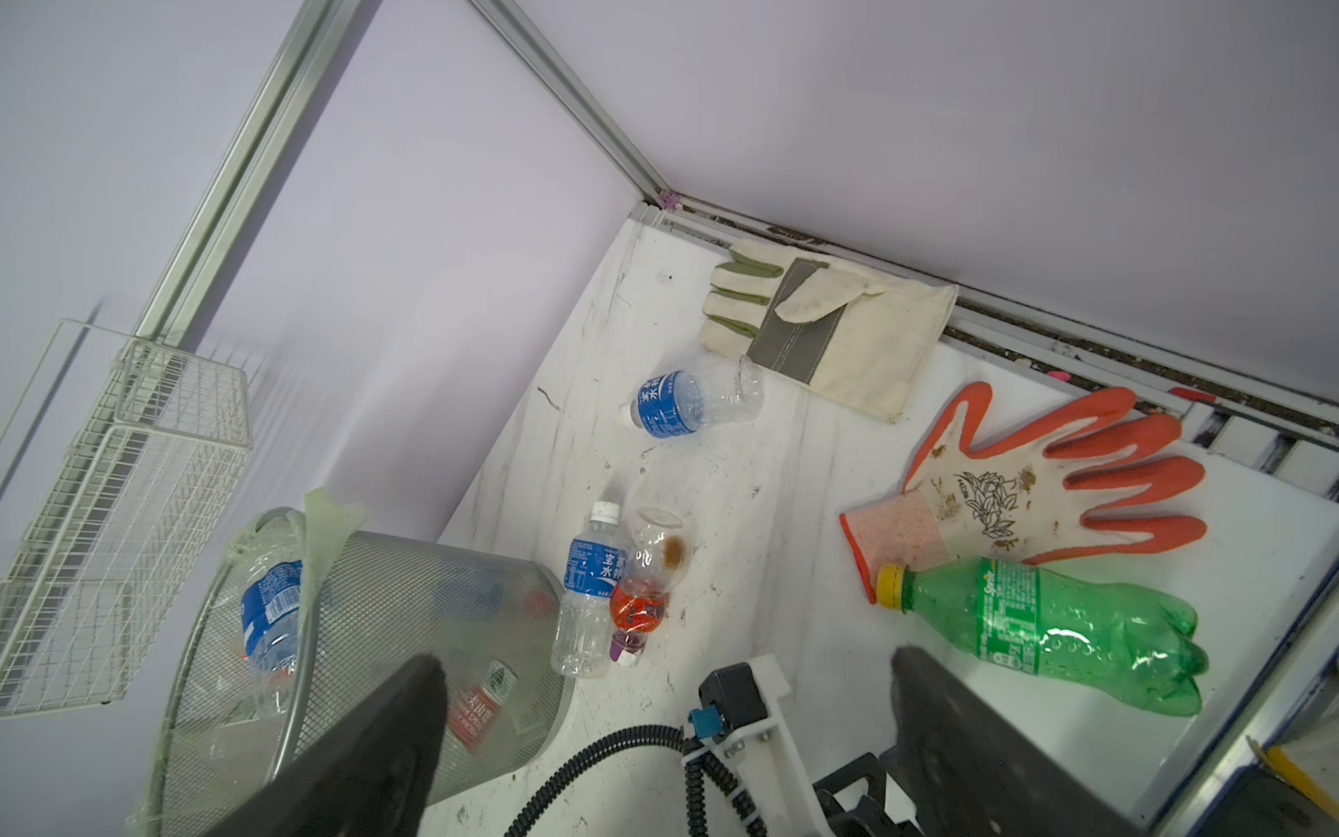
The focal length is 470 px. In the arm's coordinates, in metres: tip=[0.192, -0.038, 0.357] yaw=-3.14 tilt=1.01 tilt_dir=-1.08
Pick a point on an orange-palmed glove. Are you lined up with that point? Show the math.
Orange-palmed glove: pixel (1011, 501)
Where the gripper would land if it went straight down: (926, 623)
Gap right in the image ~ 0.064 m
Gap up in the image ~ 0.075 m
Image right, in the arm's axes = (cos(yaw), sin(yaw)) = (cos(-3.14), sin(-3.14)) = (-1.000, -0.002)
Image up, in the arm's axes = (-sin(yaw), cos(yaw)) = (0.002, -1.000)
Move = gap right * image right + gap up * image up = 0.064 * (-1.000, -0.002) + 0.075 * (0.002, -1.000) = (-0.064, -0.075) m
New position = tip + move = (0.192, -0.038) + (-0.064, -0.075) = (0.128, -0.113) m
Distance to move = sqrt((-0.064)**2 + (-0.075)**2) = 0.099 m
Lined up (within 0.02 m)? 0.099 >= 0.02, so no
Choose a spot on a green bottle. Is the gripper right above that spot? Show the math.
Green bottle: pixel (1034, 620)
Where the gripper would land if it went straight down: (926, 623)
Gap right in the image ~ 0.060 m
Gap up in the image ~ 0.003 m
Image right, in the arm's axes = (cos(yaw), sin(yaw)) = (cos(-3.14), sin(-3.14)) = (-1.000, -0.002)
Image up, in the arm's axes = (-sin(yaw), cos(yaw)) = (0.002, -1.000)
Move = gap right * image right + gap up * image up = 0.060 * (-1.000, -0.002) + 0.003 * (0.002, -1.000) = (-0.060, -0.003) m
New position = tip + move = (0.192, -0.038) + (-0.060, -0.003) = (0.132, -0.041) m
Distance to move = sqrt((-0.060)**2 + (-0.003)**2) = 0.060 m
Lined up (within 0.02 m)? 0.060 >= 0.02, so no
